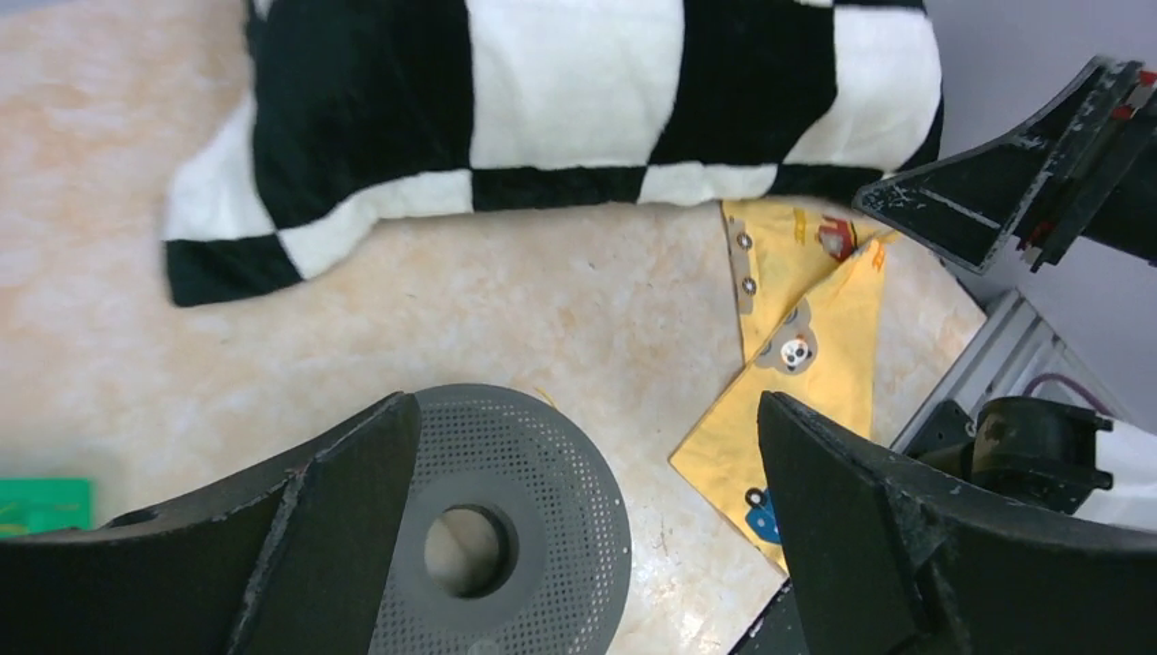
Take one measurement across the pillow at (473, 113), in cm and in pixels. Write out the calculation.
Actual size: about 61.9 cm
Edges: (193, 157), (935, 41)
Size in the image = sqrt((935 - 193)^2 + (157 - 41)^2) = 751 px
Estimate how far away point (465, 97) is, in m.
0.39
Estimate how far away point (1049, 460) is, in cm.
41.2
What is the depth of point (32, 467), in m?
0.34
